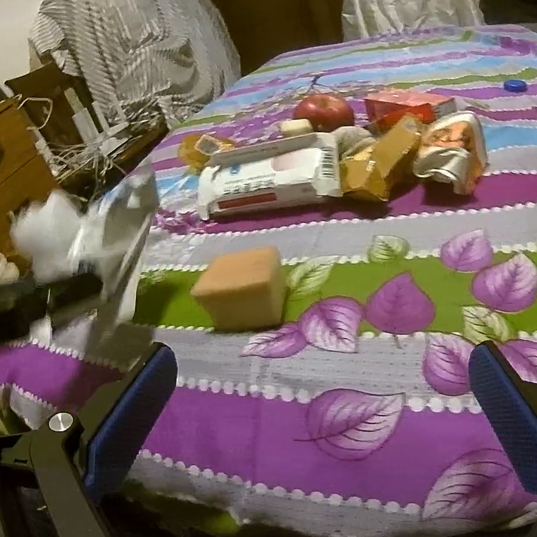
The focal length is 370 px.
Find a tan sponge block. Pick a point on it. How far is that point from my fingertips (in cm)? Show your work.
Where the fingertips would meet: pixel (325, 341), depth ≈ 12.9 cm
Tan sponge block: pixel (243, 287), depth ≈ 19.3 cm
Forward = object depth - fingertip depth = 19.3 - 12.9 = 6.4 cm
Right of the fingertips ≈ -4.4 cm
Down from the fingertips ≈ -1.1 cm
Total distance = sqrt(forward^2 + right^2 + down^2) = sqrt(6.4^2 + (-4.4)^2 + (-1.1)^2) = 7.8 cm
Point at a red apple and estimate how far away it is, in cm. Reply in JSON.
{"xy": [323, 112], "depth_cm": 41.2}
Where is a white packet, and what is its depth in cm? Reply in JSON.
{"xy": [269, 180], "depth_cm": 30.6}
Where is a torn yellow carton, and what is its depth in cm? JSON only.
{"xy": [382, 163], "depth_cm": 28.4}
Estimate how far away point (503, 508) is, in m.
0.106
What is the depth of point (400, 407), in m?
0.148
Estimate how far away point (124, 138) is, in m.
1.322
